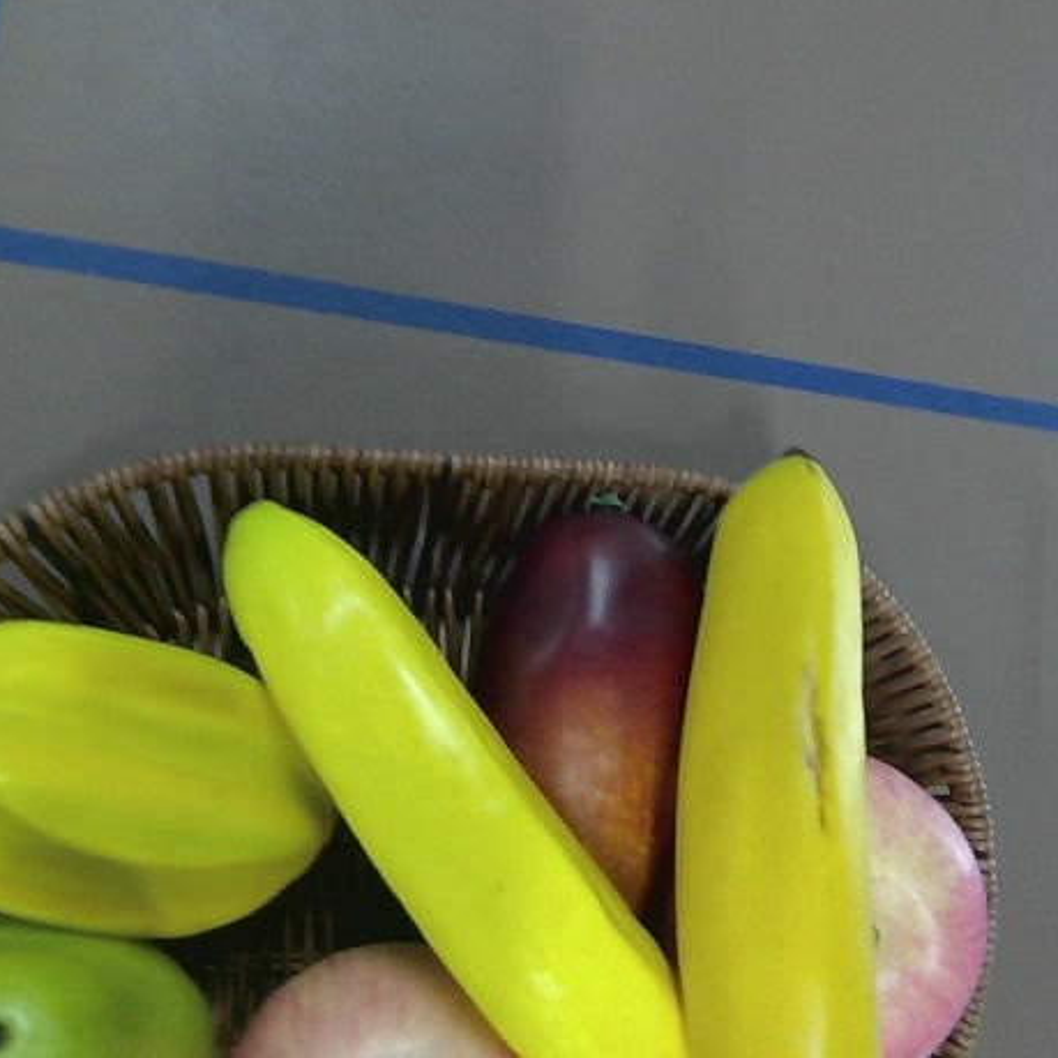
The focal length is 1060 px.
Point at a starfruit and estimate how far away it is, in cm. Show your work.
Position in the image: (84, 771)
Edge pixels: (69, 925), (131, 636)
Apparent size = sqrt((131 - 69)^2 + (925 - 636)^2) = 296 px
Physical size: about 5.7 cm
Depth = focal length * physical size / apparent size = 1060 * 5.7 / 296 = 20.4 cm
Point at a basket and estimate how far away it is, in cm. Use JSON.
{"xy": [107, 531], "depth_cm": 24.9}
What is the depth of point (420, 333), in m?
0.311
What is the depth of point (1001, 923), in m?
0.342
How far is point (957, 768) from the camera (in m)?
0.278
